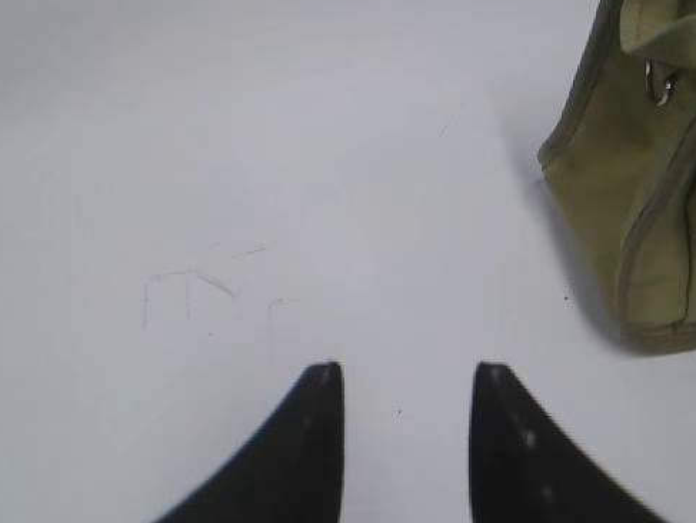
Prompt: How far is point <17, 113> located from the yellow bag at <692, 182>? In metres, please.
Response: 0.490 metres

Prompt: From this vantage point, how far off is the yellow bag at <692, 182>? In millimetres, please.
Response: 308 millimetres

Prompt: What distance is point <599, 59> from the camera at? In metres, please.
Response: 0.330 metres

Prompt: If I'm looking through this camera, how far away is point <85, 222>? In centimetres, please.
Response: 48.5 centimetres

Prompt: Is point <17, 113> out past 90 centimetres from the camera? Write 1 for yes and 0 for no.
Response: 0

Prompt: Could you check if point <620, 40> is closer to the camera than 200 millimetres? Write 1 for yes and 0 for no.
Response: 0

